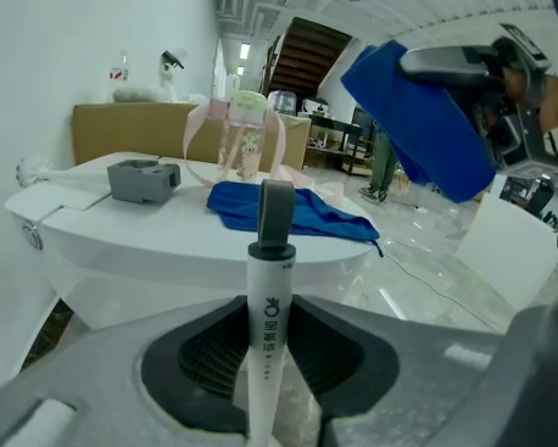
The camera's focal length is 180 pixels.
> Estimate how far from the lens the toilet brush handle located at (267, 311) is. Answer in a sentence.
The range from the camera to the toilet brush handle located at (267, 311) is 9.3 cm.
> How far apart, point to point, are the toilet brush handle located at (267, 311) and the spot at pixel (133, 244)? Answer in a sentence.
The toilet brush handle located at (267, 311) and the spot at pixel (133, 244) are 17.0 cm apart.
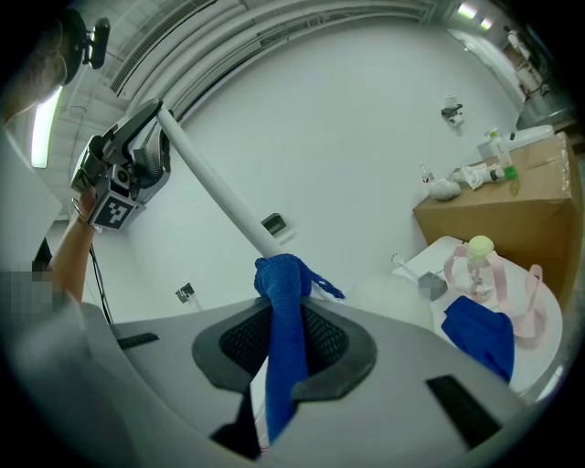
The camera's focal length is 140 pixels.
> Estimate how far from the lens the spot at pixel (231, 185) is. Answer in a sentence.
The range from the camera to the spot at pixel (231, 185) is 98.6 cm.
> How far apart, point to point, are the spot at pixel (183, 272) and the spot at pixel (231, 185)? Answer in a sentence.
The spot at pixel (183, 272) and the spot at pixel (231, 185) are 103.8 cm apart.
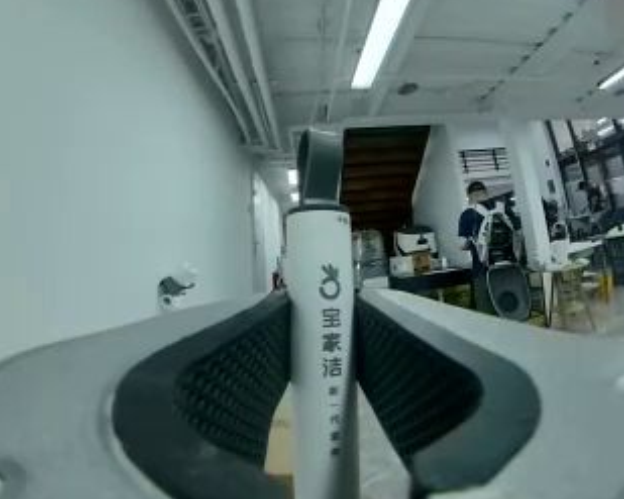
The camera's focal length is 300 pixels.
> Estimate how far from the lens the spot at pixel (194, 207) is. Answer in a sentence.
The range from the camera to the spot at pixel (194, 207) is 221.0 cm.
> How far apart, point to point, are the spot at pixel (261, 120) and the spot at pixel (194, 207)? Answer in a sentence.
The spot at pixel (261, 120) and the spot at pixel (194, 207) are 137.4 cm apart.
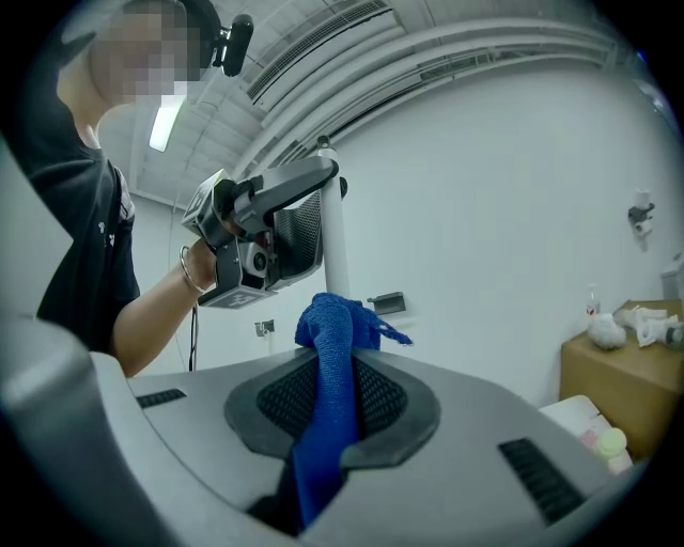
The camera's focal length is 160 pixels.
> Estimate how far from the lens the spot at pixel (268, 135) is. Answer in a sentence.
The range from the camera to the spot at pixel (268, 135) is 110.9 cm.
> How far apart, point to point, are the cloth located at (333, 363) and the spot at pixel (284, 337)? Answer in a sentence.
The cloth located at (333, 363) and the spot at pixel (284, 337) are 138.6 cm apart.
